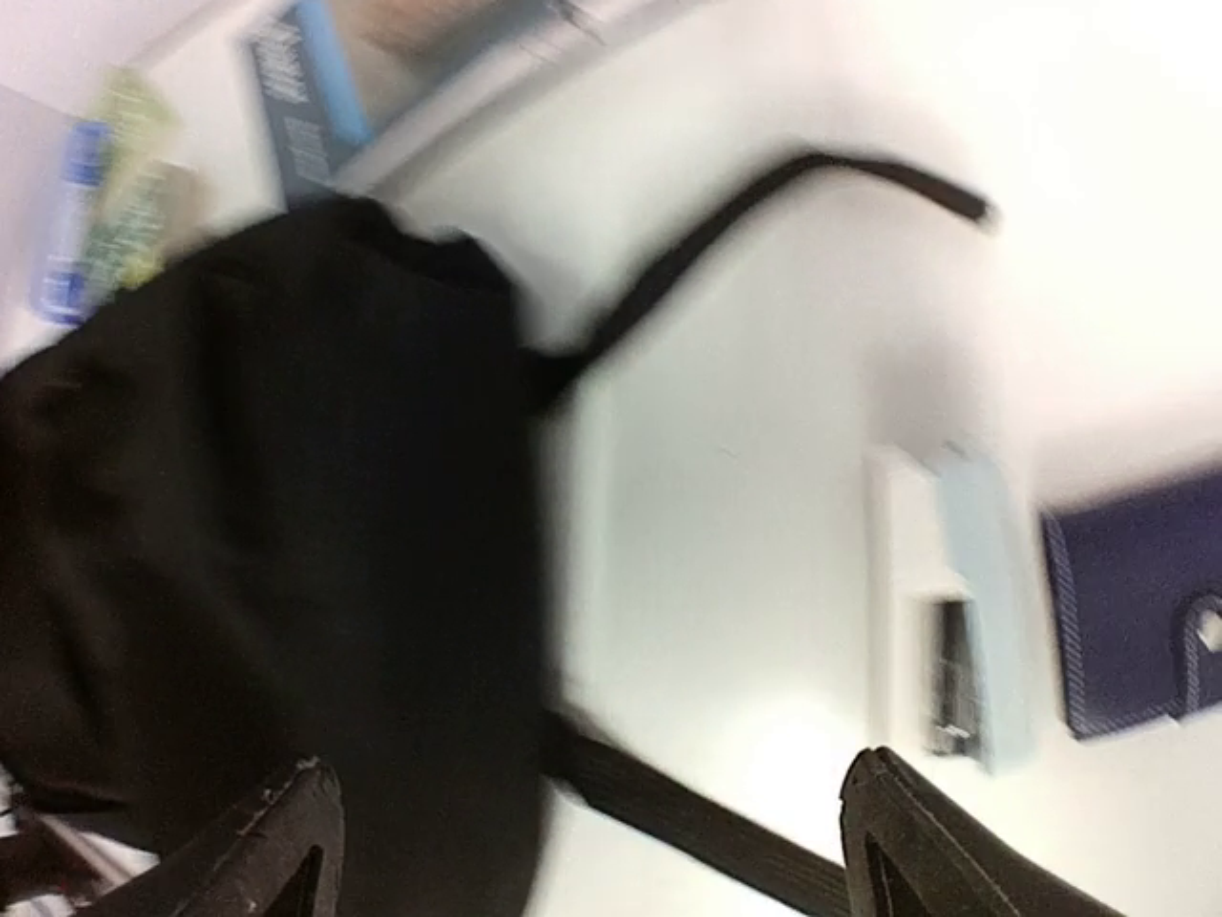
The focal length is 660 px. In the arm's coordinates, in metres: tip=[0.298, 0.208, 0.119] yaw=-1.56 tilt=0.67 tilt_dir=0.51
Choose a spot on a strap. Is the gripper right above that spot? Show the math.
Strap: at (739, 205)
Where the gripper would land: (736, 651)
Error right in the picture ≈ 0.007 m
Error up in the picture ≈ 0.155 m
Picture right, in the arm's axes = (cos(yaw), sin(yaw)) = (cos(-1.56), sin(-1.56)) = (0.011, -1.000)
Picture up, in the arm's axes = (-sin(yaw), cos(yaw)) = (1.000, 0.011)
Move = error right * picture right + error up * picture up = 0.007 * (0.011, -1.000) + 0.155 * (1.000, 0.011) = (0.155, -0.005) m
New position = tip + move = (0.298, 0.208) + (0.155, -0.005) = (0.453, 0.203) m
Distance to move = sqrt(0.155^2 + (-0.005)^2) = 0.155 m
Lined up (within 0.02 m)? 0.155 >= 0.02, so no
